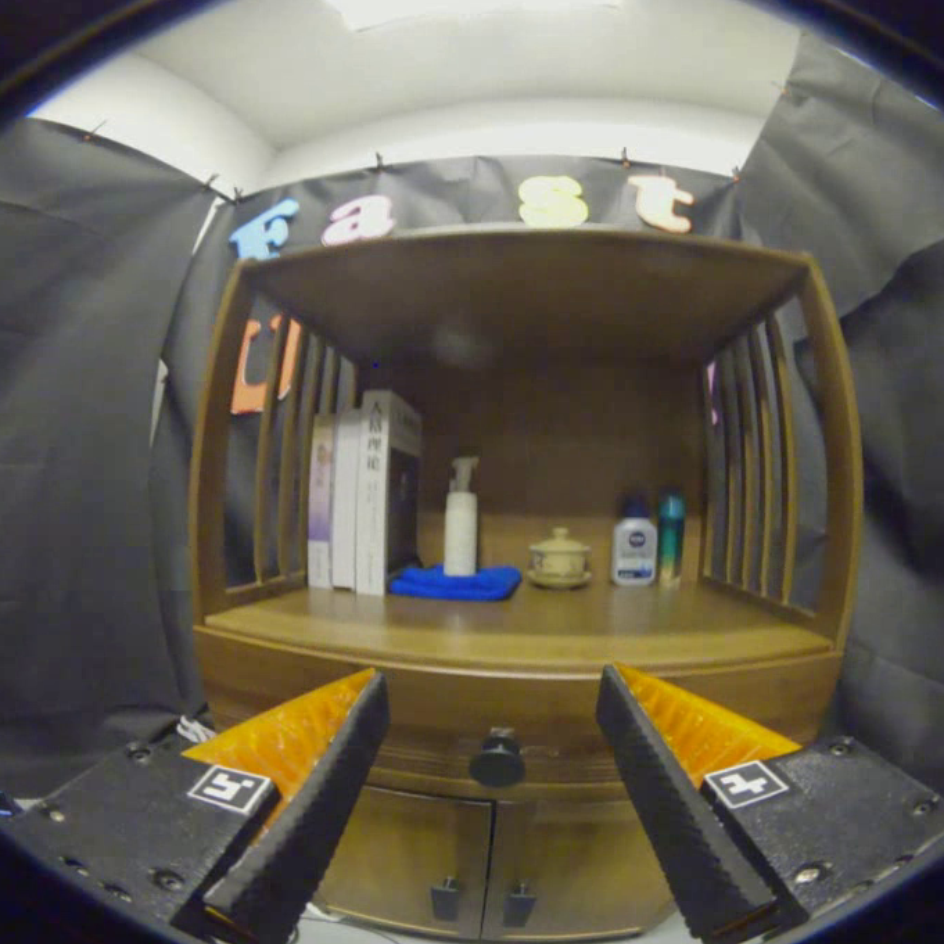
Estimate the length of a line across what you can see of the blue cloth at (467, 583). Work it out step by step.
Real span ~ 16.1 cm
Endpoints: (390, 583), (519, 583)
Span in pixels = 519 - 390 = 129 px
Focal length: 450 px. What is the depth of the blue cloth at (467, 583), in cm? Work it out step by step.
Distance = focal length * real span / span in pixels = 450 * 16.1 / 129 = 56.2 cm
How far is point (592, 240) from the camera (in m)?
0.343
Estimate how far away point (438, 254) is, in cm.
37.8
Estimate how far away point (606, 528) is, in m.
0.698
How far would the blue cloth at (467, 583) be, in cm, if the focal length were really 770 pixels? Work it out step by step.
Distance = focal length * real span / span in pixels = 770 * 16.1 / 129 = 96.1 cm
